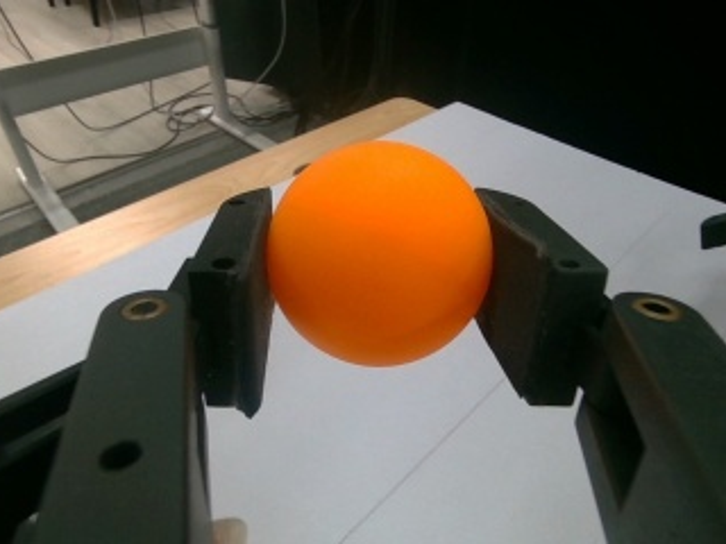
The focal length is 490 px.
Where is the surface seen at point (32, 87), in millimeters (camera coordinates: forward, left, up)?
(1512, 1055, 591)

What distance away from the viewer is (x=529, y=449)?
304 mm

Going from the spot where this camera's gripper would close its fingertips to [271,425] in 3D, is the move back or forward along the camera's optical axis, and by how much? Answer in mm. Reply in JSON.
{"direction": "forward", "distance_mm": 197}

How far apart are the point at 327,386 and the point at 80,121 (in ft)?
7.450

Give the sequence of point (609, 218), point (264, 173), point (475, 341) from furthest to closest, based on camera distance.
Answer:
point (264, 173), point (609, 218), point (475, 341)

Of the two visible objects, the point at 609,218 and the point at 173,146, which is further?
the point at 173,146

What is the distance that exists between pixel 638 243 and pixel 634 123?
0.857 metres

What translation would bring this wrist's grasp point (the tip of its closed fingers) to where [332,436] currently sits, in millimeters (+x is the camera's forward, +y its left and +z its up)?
(194, 19, -106)

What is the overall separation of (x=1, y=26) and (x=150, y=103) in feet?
5.248

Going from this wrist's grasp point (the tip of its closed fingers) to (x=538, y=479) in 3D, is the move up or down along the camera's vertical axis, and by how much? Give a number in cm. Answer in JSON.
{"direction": "down", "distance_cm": 12.5}

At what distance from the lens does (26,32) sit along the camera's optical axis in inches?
115.06

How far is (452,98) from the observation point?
1578mm

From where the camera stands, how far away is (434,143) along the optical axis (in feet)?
1.975

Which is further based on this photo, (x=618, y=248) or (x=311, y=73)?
(x=311, y=73)

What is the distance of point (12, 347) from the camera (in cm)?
33.7

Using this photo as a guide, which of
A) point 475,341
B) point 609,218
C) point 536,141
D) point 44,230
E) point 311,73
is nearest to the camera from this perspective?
point 475,341

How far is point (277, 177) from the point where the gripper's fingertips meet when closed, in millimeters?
482

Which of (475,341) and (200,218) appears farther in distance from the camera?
(200,218)

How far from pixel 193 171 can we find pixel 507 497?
1799 mm

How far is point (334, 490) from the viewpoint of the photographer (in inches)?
10.86

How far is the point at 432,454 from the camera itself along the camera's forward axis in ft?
0.976

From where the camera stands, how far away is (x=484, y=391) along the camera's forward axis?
33.5 cm

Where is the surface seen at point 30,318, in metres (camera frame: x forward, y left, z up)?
(0.359, 0.252, -0.035)

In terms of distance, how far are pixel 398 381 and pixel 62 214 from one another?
156.5 cm

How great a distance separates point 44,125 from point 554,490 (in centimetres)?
245.2

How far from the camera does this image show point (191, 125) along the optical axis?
7.004 ft

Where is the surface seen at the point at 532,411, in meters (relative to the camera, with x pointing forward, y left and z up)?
(0.324, -0.109, -0.091)
